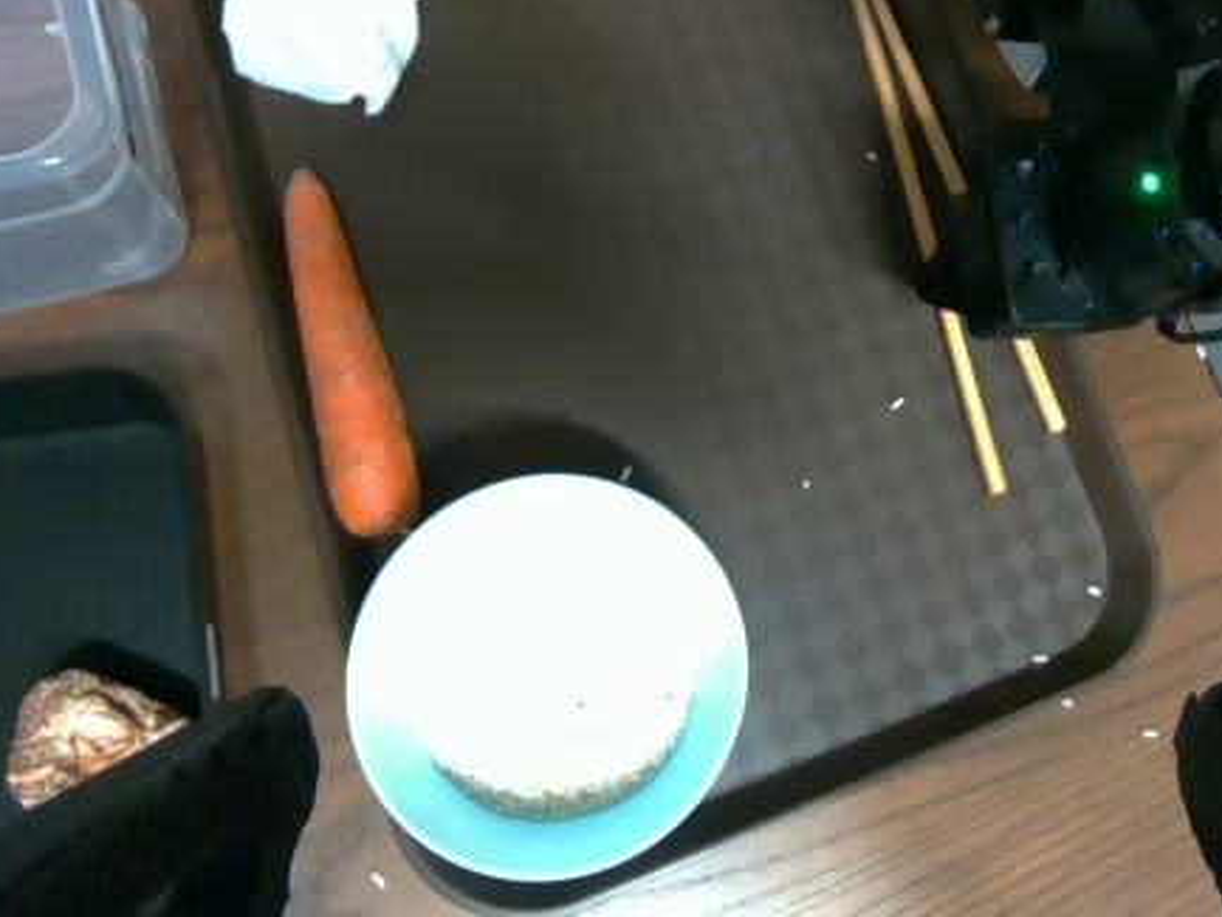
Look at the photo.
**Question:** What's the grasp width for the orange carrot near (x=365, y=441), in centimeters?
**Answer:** 2.4 cm.

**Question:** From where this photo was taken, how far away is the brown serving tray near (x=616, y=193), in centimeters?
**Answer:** 36.8 cm.

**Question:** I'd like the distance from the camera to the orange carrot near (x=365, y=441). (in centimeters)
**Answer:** 30.1 cm.

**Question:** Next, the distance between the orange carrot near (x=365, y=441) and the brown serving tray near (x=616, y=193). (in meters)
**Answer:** 0.139 m.

